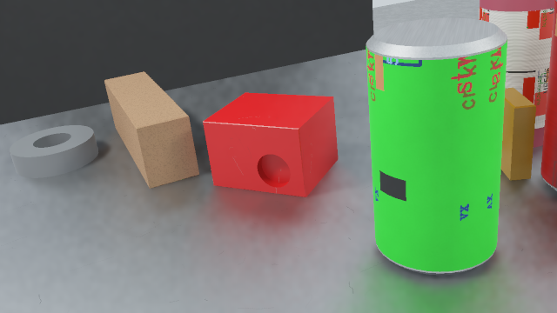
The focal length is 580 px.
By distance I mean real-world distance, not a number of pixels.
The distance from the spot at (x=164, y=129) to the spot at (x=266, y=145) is 8.3 cm.
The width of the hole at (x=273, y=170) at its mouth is 2.5 cm.
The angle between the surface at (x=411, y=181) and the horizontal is 90°.
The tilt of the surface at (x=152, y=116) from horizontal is 0°.
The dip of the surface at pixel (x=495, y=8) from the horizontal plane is 89°.
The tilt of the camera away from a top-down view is 66°.
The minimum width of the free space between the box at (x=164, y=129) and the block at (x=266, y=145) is 2.1 cm.
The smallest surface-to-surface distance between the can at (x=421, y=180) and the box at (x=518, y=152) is 6.0 cm.
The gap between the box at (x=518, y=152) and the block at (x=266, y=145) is 11.2 cm.
